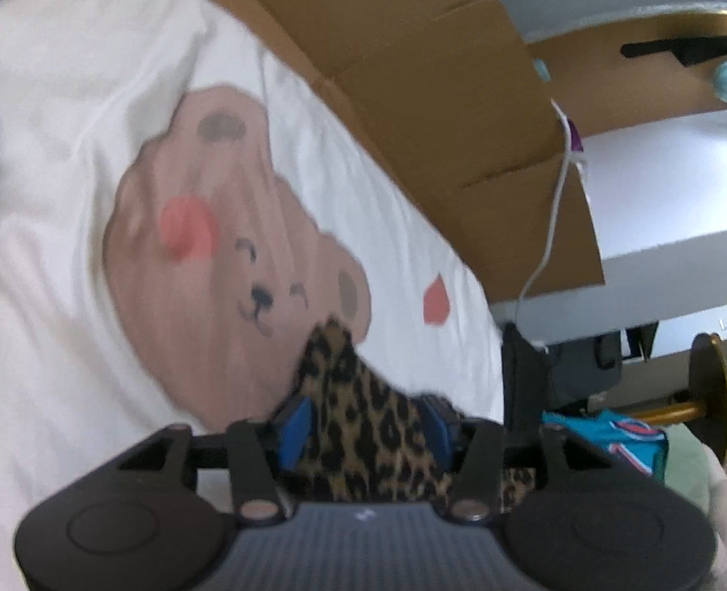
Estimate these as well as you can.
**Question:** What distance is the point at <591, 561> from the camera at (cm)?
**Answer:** Somewhere near 3.5 cm.

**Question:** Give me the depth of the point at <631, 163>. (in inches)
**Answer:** The camera is 19.4 in from the point at <631, 163>.

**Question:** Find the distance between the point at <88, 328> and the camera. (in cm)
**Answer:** 11.6 cm.

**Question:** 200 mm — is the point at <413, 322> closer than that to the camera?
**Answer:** No.

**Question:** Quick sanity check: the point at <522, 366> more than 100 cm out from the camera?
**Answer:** No.

